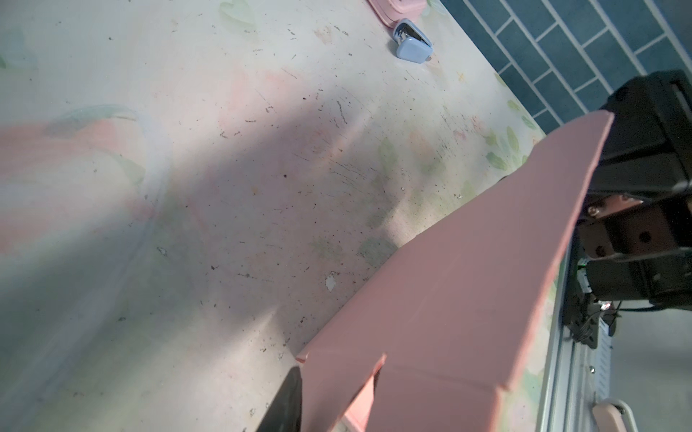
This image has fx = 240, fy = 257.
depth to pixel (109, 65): 0.199 m
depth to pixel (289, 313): 0.208 m
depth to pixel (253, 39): 0.263 m
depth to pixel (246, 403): 0.180 m
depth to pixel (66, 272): 0.158 m
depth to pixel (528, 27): 0.476 m
